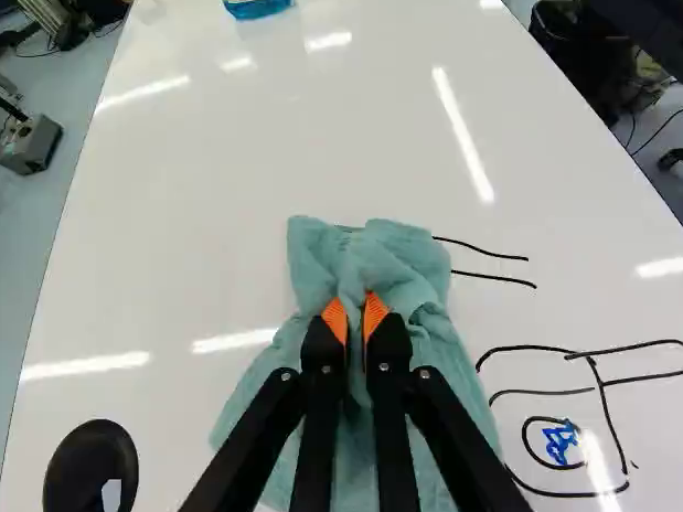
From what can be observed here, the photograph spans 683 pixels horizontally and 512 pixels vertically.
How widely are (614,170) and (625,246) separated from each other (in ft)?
0.255

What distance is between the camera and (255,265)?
244mm

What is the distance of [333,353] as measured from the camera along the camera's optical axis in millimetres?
123

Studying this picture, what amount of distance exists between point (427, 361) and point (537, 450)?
0.286 ft

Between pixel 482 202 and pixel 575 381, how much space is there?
152 millimetres

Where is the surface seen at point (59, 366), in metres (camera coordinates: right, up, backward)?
(-0.253, -0.100, -0.236)

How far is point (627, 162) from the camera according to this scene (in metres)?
0.225

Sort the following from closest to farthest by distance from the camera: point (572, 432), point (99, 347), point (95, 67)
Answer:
point (572, 432), point (99, 347), point (95, 67)

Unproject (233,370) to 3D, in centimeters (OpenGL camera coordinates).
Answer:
(-8.5, -9.0, -20.9)

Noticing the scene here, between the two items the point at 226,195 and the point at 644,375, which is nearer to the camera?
the point at 644,375

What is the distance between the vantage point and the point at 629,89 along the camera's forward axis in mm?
1055

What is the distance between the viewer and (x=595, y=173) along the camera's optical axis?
0.741ft

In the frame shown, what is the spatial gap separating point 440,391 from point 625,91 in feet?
5.656

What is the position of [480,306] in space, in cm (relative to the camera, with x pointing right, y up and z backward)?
(10.8, -3.9, -19.8)

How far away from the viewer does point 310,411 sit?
0.105 m

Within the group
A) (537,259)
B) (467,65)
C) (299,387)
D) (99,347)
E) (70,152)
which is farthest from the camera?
(70,152)

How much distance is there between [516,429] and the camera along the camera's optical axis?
6.38 inches

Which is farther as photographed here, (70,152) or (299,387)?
(70,152)

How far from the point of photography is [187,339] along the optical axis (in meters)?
0.226

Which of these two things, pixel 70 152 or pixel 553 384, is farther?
pixel 70 152

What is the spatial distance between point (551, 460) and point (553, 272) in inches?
5.13

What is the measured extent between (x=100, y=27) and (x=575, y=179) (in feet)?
12.454

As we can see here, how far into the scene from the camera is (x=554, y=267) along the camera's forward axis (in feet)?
0.654
